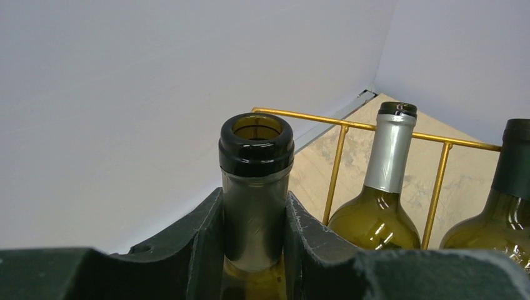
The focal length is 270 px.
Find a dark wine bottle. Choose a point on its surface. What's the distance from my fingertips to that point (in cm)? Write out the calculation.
Where the fingertips would meet: pixel (254, 196), depth ≈ 14.8 cm
Dark wine bottle: pixel (256, 144), depth ≈ 9.6 cm
Forward = object depth - fingertip depth = 9.6 - 14.8 = -5.2 cm
Right of the fingertips ≈ 0.3 cm
Down from the fingertips ≈ -2.7 cm
Total distance = √(forward² + right² + down²) = √((-5.2)² + 0.3² + (-2.7)²) = 5.9 cm
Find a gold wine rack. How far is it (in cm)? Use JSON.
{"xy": [447, 140], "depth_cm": 21.7}
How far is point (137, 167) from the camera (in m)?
0.328
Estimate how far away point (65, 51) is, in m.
0.220
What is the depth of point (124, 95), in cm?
27.2
